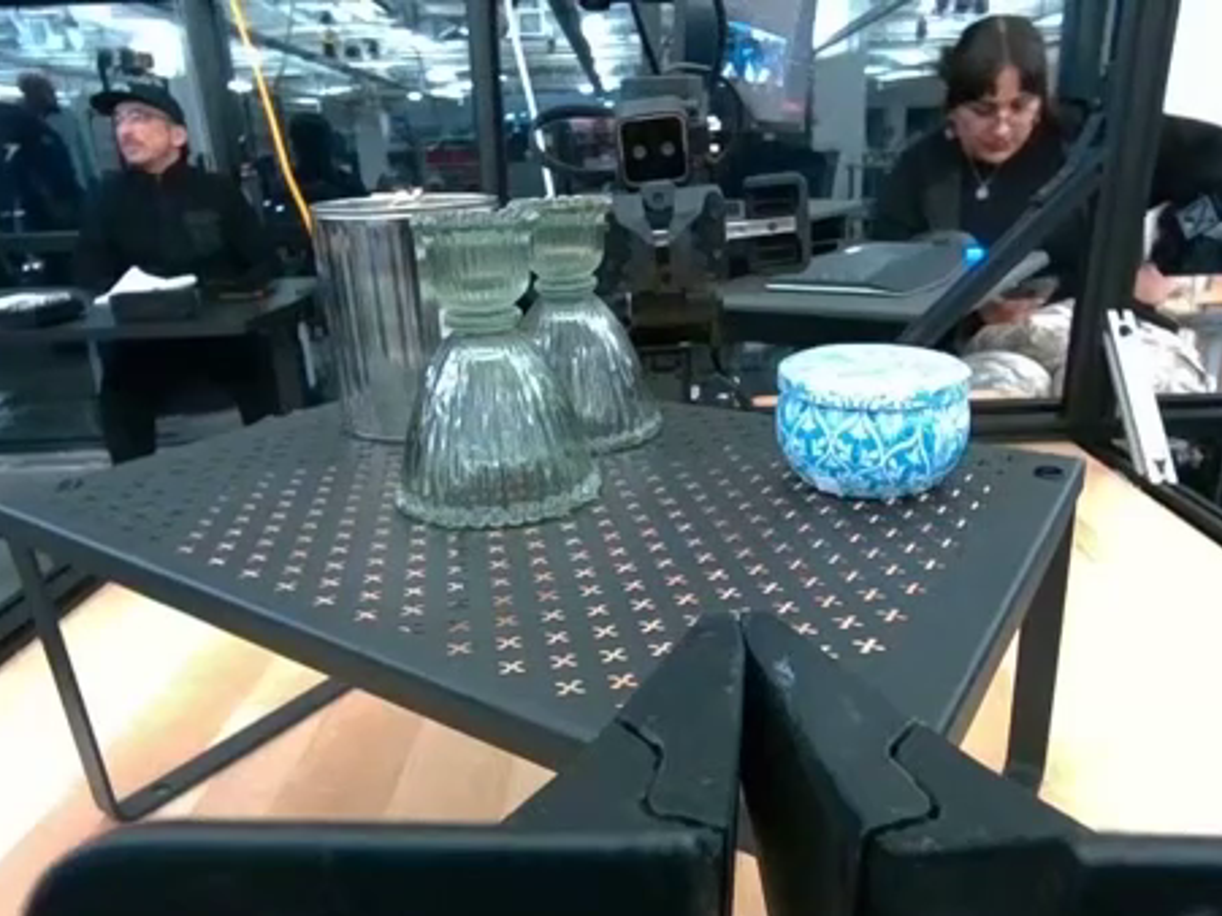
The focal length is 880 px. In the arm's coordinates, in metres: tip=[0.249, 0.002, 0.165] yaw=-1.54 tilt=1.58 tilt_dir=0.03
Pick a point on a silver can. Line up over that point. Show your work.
Silver can: pixel (386, 329)
Spot straight below the gripper: below the picture
Error right in the picture ≈ -0.115 m
Error up in the picture ≈ 0.251 m
Picture right, in the arm's axes = (cos(yaw), sin(yaw)) = (cos(-1.54), sin(-1.54)) = (0.031, -1.000)
Picture up, in the arm's axes = (-sin(yaw), cos(yaw)) = (1.000, 0.031)
Move = error right × picture right + error up × picture up = -0.115 × (0.031, -1.000) + 0.251 × (1.000, 0.031) = (0.247, 0.123) m
New position = tip + move = (0.249, 0.002) + (0.247, 0.123) = (0.496, 0.125) m
Distance to move = √(0.247² + 0.123²) = 0.276 m
Lined up already (within 0.02 m)? 0.276 ≥ 0.02, so no
